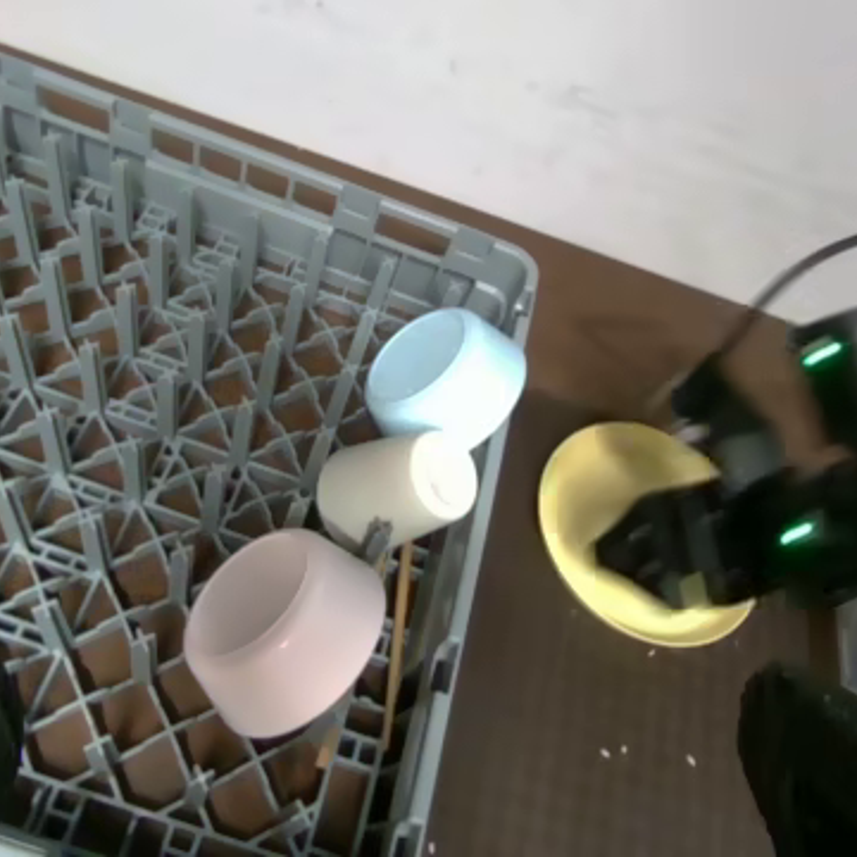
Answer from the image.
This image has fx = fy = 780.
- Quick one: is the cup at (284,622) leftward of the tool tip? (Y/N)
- Y
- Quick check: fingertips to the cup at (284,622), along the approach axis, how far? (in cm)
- It's 24.1 cm.
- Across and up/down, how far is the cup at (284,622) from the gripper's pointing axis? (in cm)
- Move the gripper 4.4 cm left and 19.1 cm down.
